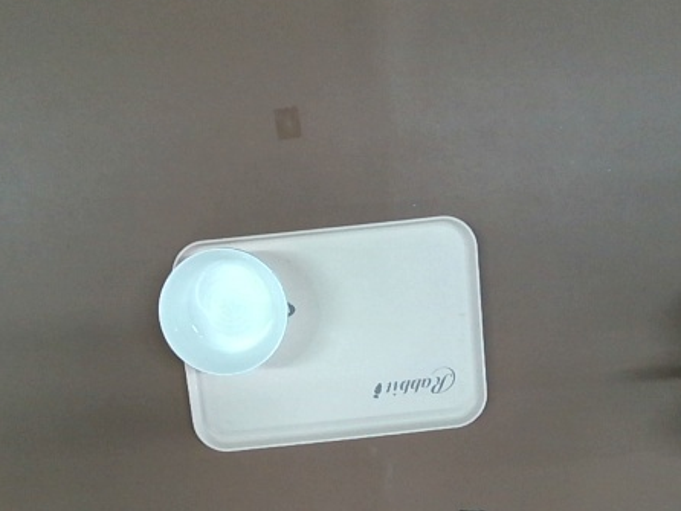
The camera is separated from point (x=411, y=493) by 62.2 centimeters.
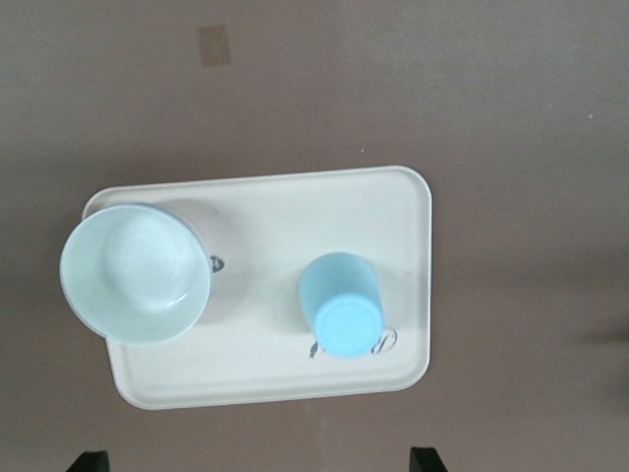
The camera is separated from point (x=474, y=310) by 49.4 centimeters.
